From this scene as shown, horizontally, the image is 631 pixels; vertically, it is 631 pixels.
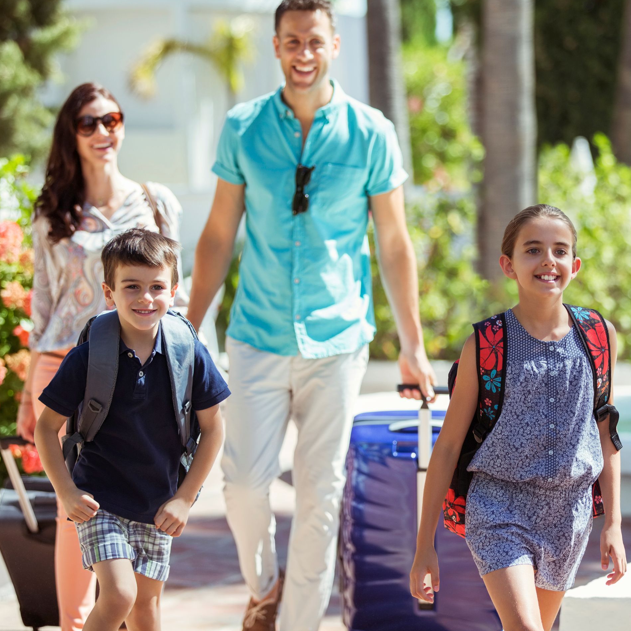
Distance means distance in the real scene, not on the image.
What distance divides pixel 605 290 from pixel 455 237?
1.72 metres

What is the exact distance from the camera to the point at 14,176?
1072 centimetres

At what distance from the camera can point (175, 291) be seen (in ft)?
20.0

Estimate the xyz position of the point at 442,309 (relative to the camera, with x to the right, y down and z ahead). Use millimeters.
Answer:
(1176, -57, 18001)

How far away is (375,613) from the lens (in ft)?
23.4

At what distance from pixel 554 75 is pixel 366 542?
3568 centimetres

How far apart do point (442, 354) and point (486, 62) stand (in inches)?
112

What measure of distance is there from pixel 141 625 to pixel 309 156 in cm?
236

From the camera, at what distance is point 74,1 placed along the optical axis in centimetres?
3066

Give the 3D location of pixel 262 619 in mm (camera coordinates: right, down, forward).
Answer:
(-199, 1142, 7288)

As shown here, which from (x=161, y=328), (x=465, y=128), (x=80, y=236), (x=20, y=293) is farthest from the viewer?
(x=465, y=128)

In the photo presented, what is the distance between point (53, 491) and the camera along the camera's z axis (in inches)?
295

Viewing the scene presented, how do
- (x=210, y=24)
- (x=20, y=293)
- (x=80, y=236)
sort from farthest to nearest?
1. (x=210, y=24)
2. (x=20, y=293)
3. (x=80, y=236)

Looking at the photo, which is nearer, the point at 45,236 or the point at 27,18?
the point at 45,236

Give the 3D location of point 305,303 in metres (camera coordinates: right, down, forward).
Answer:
(-0.04, -0.04, 7.14)

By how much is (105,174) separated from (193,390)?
1.95m

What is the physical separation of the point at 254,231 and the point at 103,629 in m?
2.62

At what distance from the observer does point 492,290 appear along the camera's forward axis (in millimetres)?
17954

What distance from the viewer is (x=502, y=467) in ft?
17.1

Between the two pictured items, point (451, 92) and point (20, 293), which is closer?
point (20, 293)

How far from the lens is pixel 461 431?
17.4 feet

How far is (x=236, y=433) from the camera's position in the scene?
7199 mm

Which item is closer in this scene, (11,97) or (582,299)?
(582,299)
